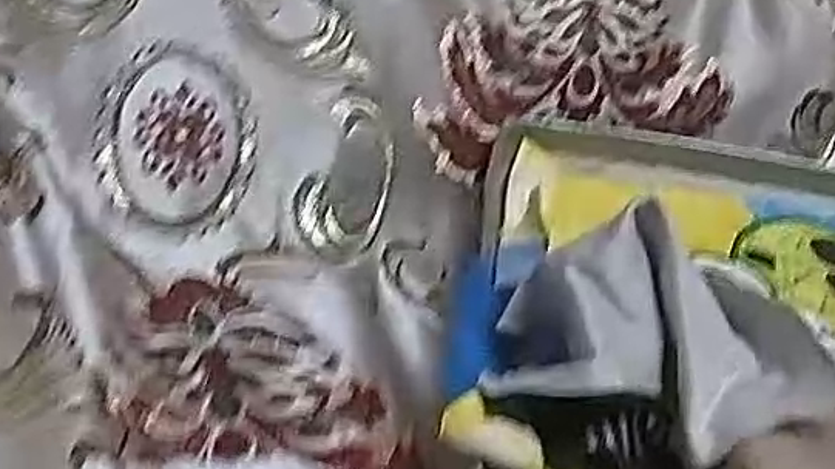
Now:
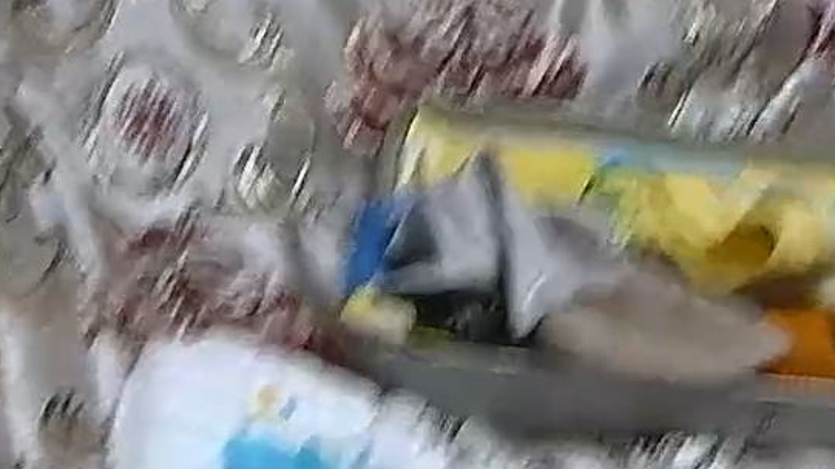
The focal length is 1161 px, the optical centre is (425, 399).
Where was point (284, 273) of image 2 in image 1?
[361, 352]
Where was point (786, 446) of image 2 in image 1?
out of view
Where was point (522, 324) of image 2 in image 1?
[702, 451]
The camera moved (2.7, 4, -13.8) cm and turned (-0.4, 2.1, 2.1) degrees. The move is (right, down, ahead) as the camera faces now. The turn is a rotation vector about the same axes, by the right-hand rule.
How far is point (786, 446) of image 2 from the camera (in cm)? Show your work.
Same point in image 1: out of view, so can't triangulate
Depth ≈ 47.8 cm
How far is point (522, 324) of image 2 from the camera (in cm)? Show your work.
Same point in image 1: (702, 451)
Lens distortion: small
Without the rotation = (702, 451) rotated by (0.4, -2.1, -2.1) degrees = (659, 433)
Shift in x = 659 - 522 = 137 px
Pixels from centre = 659 - 425 = 234 px
Depth = (focal length · move right - pixels from centre · move ahead) / shift = (1161 · 2.7 - 234 · (-13.8)) / 137 = (3134.7 - (-3229.2)) / 137 = 6363.9 / 137 = 46.5 cm
